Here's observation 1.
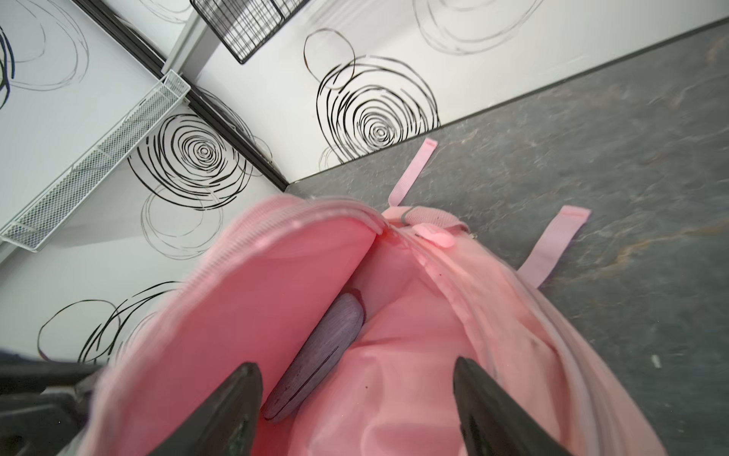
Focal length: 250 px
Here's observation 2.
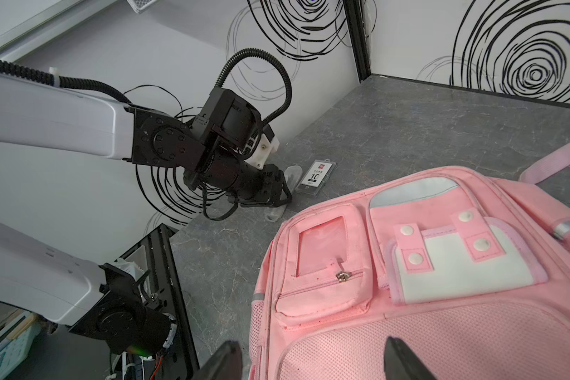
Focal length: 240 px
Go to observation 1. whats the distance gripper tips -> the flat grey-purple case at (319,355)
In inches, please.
7.2

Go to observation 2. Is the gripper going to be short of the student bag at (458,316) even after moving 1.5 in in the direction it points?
Yes

